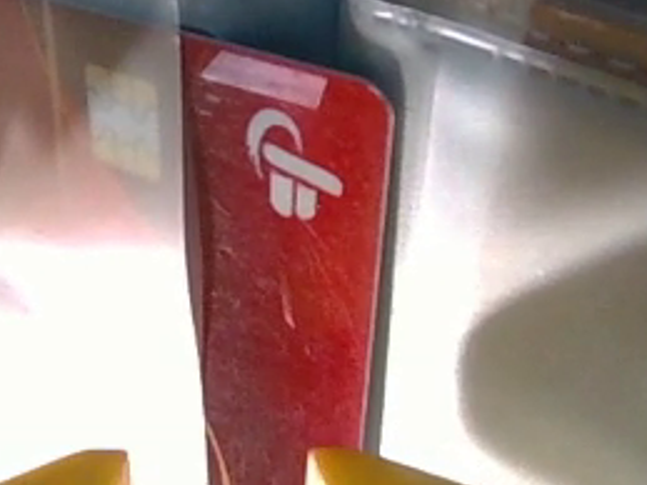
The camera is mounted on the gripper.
The distance separating the surface at (613,76) and the credit card seen at (288,251) is roughly 0.03 m.
The distance separating the surface at (3,21) and the surface at (93,68) is roughly 0.01 m.
The distance separating the surface at (570,383) and the surface at (488,191) is roughly 0.02 m.
